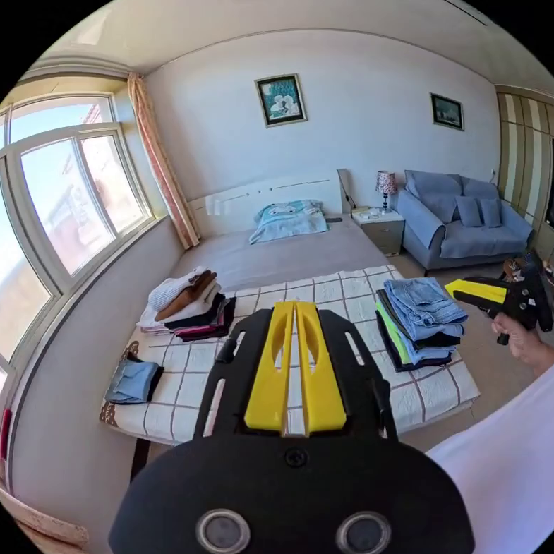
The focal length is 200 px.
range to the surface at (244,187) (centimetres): 269
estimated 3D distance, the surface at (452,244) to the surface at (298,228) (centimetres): 199
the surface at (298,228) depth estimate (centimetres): 243
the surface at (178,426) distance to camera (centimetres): 84
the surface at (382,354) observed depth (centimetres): 94
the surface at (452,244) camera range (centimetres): 191
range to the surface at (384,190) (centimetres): 243
